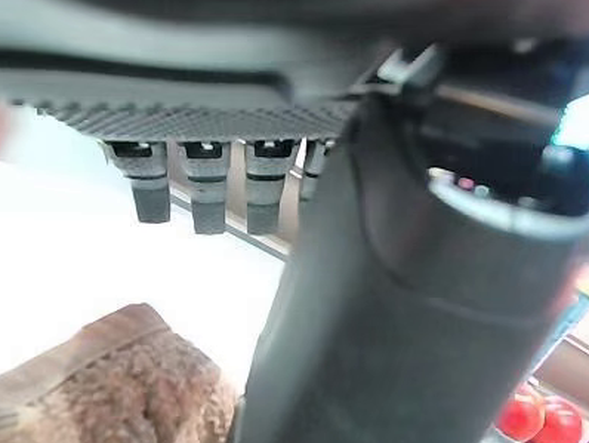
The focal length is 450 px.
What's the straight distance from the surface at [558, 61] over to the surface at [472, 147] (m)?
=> 0.014 metres.
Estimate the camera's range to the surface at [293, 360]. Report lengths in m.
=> 0.071 metres.
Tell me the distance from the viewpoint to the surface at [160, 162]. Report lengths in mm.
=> 129 millimetres.
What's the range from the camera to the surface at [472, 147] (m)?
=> 0.058 metres.
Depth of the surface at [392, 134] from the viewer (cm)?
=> 5.8 centimetres.
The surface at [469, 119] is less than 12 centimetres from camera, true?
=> Yes.
